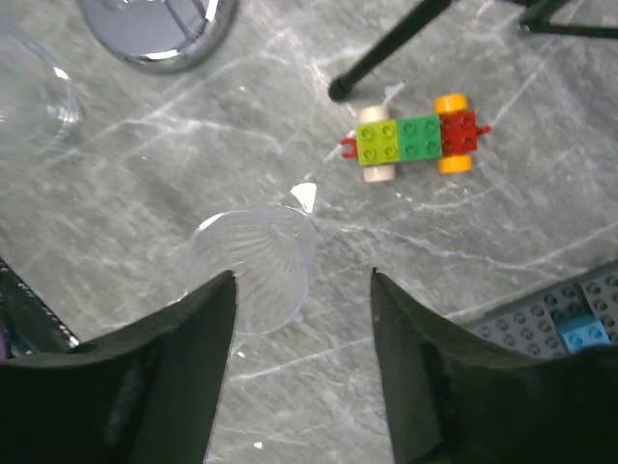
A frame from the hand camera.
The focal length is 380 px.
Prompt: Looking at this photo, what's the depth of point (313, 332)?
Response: I'd estimate 0.380 m.

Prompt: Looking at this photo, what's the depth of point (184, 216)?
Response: I'd estimate 0.377 m.

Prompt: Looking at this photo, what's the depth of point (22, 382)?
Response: I'd estimate 0.045 m.

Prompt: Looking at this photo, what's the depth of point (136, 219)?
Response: I'd estimate 0.385 m.

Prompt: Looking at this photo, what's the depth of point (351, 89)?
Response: I'd estimate 0.315 m.

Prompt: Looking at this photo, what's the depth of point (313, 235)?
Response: I'd estimate 0.363 m.

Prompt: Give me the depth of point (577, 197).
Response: It's 0.327 m away.

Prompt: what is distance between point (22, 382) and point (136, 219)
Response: I get 0.371 m.

